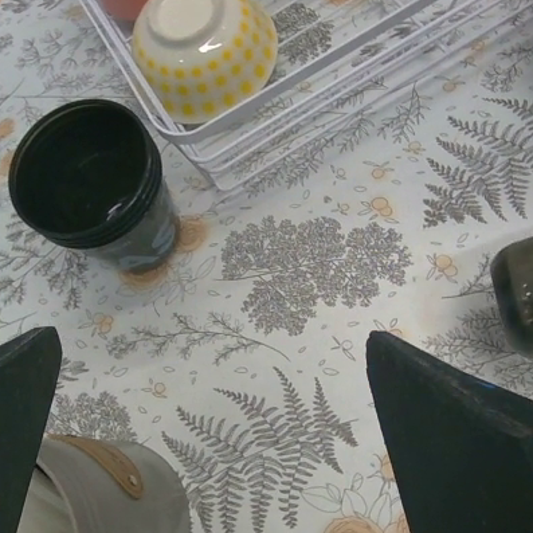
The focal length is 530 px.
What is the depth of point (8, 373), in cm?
11.5
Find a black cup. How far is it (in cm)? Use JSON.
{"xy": [87, 188], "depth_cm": 35.9}
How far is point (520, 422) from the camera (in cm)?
8.2
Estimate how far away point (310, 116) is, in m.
0.41
